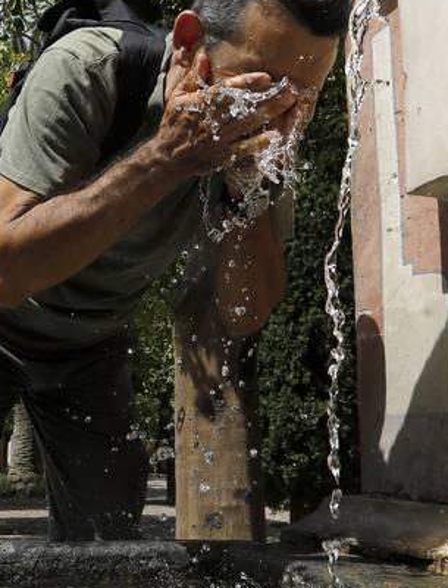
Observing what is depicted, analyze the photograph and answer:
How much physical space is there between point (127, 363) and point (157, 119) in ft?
2.88

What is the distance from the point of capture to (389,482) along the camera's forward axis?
3.51 m

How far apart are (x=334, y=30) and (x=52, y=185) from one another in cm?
72

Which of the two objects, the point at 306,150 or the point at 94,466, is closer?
the point at 94,466

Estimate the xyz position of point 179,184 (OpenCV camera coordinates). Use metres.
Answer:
(-0.10, -0.24, 2.48)

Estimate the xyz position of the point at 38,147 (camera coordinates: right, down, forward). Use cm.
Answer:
(-39, -31, 236)

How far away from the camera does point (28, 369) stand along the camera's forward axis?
300 centimetres

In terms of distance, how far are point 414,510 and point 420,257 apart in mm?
818

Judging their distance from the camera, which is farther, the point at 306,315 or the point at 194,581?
the point at 306,315

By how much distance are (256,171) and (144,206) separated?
1.29 feet

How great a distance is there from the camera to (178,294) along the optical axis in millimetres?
5015

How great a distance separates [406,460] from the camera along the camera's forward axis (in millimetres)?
3423

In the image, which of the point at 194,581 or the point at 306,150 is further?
the point at 306,150

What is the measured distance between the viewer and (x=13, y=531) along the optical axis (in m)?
11.0

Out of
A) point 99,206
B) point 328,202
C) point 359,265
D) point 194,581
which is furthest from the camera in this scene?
point 328,202

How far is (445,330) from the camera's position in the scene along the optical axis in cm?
330

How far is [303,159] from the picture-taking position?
605 centimetres

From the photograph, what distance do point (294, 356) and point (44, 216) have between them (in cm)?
417

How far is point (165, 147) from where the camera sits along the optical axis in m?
2.18

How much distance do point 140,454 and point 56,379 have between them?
0.34 meters

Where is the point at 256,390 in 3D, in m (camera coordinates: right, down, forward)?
(0.15, 0.44, 5.17)

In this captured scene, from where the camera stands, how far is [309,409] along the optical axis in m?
6.30

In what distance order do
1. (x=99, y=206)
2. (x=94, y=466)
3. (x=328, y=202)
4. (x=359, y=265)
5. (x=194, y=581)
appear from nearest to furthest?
1. (x=99, y=206)
2. (x=194, y=581)
3. (x=94, y=466)
4. (x=359, y=265)
5. (x=328, y=202)
